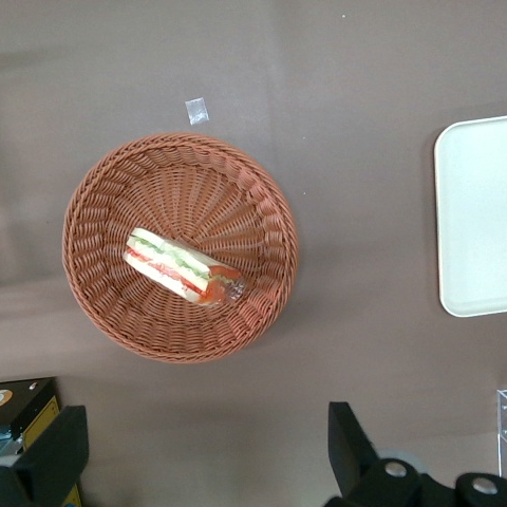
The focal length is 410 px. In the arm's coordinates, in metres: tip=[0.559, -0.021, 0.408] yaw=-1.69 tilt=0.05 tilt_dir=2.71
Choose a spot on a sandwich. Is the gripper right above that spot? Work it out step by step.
Sandwich: pixel (193, 275)
Spot straight below the gripper: (229, 235)
Offset right in the image ≈ -0.038 m
Offset up in the image ≈ -0.029 m
Image right, in the arm's axes = (cos(yaw), sin(yaw)) = (cos(-1.69), sin(-1.69)) = (-0.119, -0.993)
Image up, in the arm's axes = (-sin(yaw), cos(yaw)) = (0.993, -0.119)
Move = offset right · image right + offset up · image up = -0.038 · (-0.119, -0.993) + (-0.029) · (0.993, -0.119) = (-0.024, 0.041) m
Goal = tip + move = (0.559, -0.021) + (-0.024, 0.041) = (0.535, 0.020) m
Length of the move = √((-0.024)² + 0.041²) = 0.048 m
Lined up (within 0.02 m)? 0.048 ≥ 0.02, so no
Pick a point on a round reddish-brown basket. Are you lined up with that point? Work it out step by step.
Round reddish-brown basket: pixel (191, 189)
Spot straight below the gripper: (229, 235)
Offset right in the image ≈ -0.049 m
Offset up in the image ≈ 0.061 m
Image right, in the arm's axes = (cos(yaw), sin(yaw)) = (cos(-1.69), sin(-1.69)) = (-0.119, -0.993)
Image up, in the arm's axes = (-sin(yaw), cos(yaw)) = (0.993, -0.119)
Move = offset right · image right + offset up · image up = -0.049 · (-0.119, -0.993) + 0.061 · (0.993, -0.119) = (0.066, 0.041) m
Goal = tip + move = (0.559, -0.021) + (0.066, 0.041) = (0.625, 0.020) m
Length of the move = √(0.066² + 0.041²) = 0.078 m
Lined up (within 0.02 m)? 0.078 ≥ 0.02, so no
